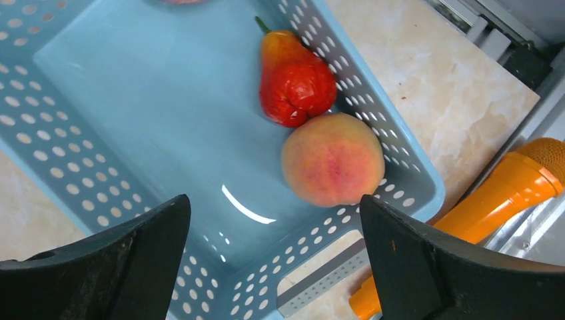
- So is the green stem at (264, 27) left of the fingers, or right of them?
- For alignment with the green stem at (264, 27), the direction of travel is left.
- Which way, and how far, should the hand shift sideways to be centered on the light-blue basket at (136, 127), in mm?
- In the left-right direction, the light-blue basket at (136, 127) is displaced from the claw by 128mm left.
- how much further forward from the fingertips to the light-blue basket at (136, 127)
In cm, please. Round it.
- In the pointing direction, the distance still to close between the jaws and the light-blue basket at (136, 127) is 11cm.
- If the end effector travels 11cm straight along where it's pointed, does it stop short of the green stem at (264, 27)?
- yes
